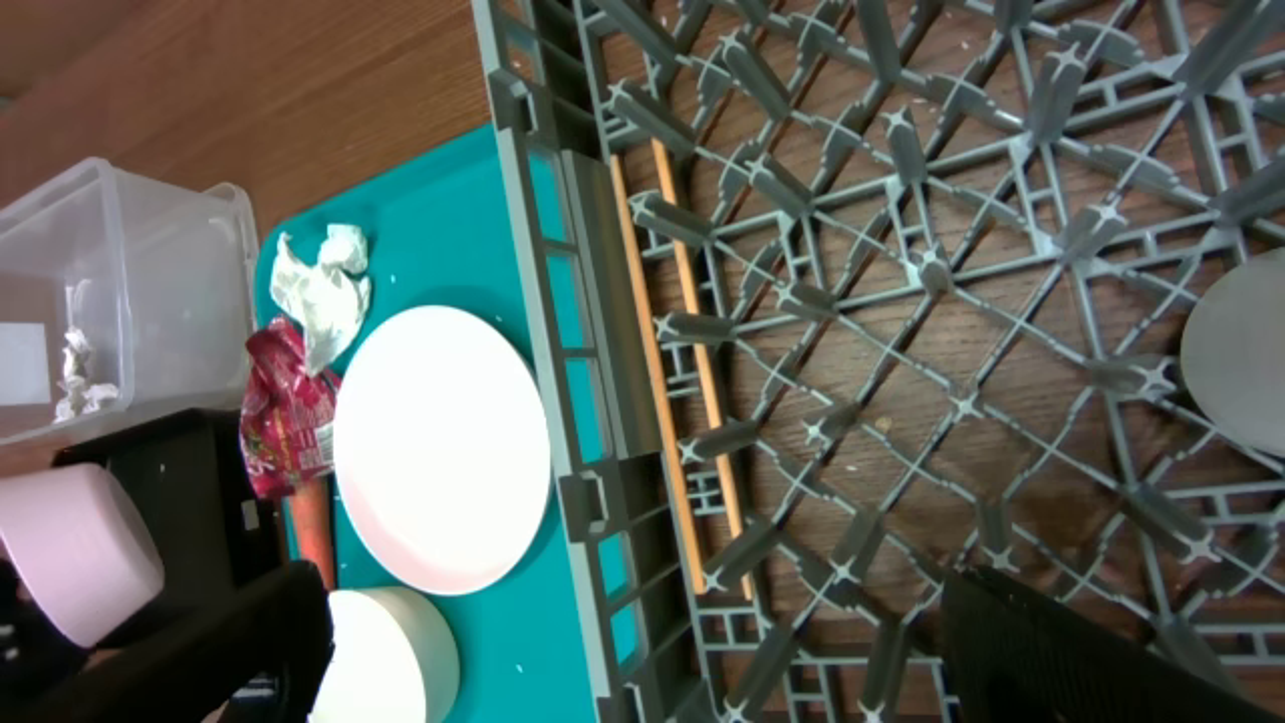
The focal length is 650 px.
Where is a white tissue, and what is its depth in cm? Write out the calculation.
Pixel: (324, 300)
Endpoints: (278, 304), (368, 295)
Size in the image = √((368 - 278)² + (304 - 295)²) = 90 px
Actual size ≈ 6.5 cm
Distance = focal length · actual size / size in the image = 650 · 6.5 / 90 = 46.9 cm
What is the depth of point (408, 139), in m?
0.463
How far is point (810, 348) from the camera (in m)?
0.327
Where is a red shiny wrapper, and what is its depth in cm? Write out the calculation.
Pixel: (288, 404)
Endpoints: (283, 494), (295, 330)
Size in the image = √((295 - 283)² + (494 - 330)²) = 164 px
Actual size ≈ 12.2 cm
Distance = focal length · actual size / size in the image = 650 · 12.2 / 164 = 48.4 cm
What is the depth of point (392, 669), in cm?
40.6
